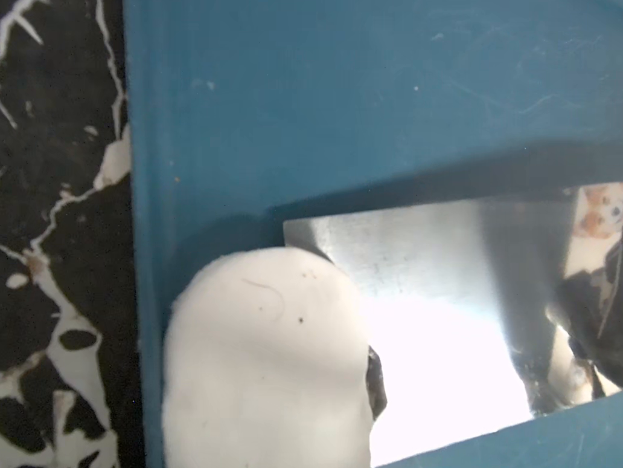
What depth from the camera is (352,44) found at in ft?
0.415

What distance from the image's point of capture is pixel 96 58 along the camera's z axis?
0.097m

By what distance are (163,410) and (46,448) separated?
26 mm

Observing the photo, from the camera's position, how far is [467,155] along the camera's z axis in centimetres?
14.7

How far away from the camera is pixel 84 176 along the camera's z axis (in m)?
0.094

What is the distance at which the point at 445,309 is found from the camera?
0.113m

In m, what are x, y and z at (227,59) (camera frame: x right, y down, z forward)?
(-0.021, -0.041, 0.107)

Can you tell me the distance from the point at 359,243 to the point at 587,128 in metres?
0.148

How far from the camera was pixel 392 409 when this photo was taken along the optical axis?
0.106 metres

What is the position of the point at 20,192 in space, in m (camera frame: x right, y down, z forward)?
(-0.061, -0.008, 0.089)

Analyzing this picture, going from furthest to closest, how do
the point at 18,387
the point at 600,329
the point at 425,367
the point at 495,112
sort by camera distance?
the point at 495,112
the point at 600,329
the point at 425,367
the point at 18,387

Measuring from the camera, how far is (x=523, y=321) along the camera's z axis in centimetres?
12.3

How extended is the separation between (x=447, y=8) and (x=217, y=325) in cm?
12.9

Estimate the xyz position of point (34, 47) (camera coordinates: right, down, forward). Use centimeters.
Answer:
(-5.9, -3.7, 9.2)

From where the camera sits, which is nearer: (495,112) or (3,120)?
(3,120)

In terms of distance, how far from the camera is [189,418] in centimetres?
8.5

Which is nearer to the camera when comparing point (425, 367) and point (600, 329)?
point (425, 367)

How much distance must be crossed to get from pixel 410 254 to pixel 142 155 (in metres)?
0.071

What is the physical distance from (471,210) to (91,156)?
100 millimetres

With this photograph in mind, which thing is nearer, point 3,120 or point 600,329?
point 3,120

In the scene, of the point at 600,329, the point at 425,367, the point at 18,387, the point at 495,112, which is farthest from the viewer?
the point at 495,112

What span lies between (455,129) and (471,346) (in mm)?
72

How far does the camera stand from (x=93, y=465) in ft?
0.300
